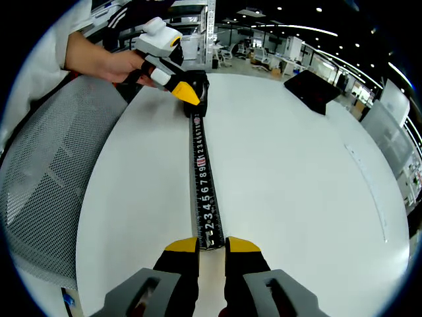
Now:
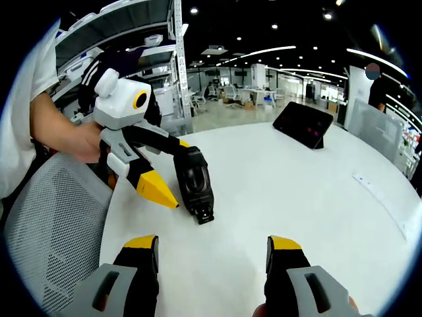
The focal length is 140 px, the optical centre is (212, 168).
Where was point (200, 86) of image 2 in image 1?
[229, 42]
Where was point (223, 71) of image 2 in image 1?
[257, 34]
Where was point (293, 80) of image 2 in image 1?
[328, 65]
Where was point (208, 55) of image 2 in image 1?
[244, 16]
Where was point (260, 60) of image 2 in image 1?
[298, 34]
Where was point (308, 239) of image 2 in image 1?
[279, 162]
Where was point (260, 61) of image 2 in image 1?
[298, 35]
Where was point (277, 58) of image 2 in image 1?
[317, 39]
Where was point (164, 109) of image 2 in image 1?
[187, 54]
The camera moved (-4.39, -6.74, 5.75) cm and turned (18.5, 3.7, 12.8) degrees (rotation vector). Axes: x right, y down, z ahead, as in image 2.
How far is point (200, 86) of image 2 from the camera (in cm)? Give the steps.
Match in image 1: (229, 42)
Lens distortion: too large to triangulate
Depth by eye ≈ 470.2 cm
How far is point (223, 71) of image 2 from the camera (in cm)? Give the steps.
Match in image 1: (257, 34)
Lens distortion: too large to triangulate
Depth by eye ≈ 454.7 cm
